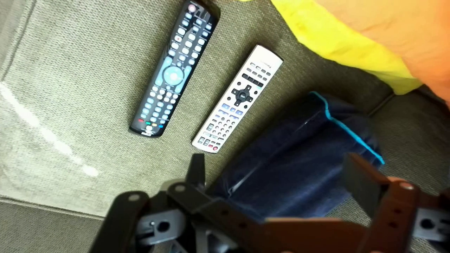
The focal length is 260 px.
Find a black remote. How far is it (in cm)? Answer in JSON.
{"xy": [172, 74], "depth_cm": 33.8}
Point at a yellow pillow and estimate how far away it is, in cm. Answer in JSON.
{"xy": [334, 35], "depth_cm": 35.2}
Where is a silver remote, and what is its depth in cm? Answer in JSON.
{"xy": [237, 100], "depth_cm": 39.4}
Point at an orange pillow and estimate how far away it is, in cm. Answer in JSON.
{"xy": [404, 21], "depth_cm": 22.8}
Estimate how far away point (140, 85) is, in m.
0.361
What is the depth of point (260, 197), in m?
0.404
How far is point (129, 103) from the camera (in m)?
0.370
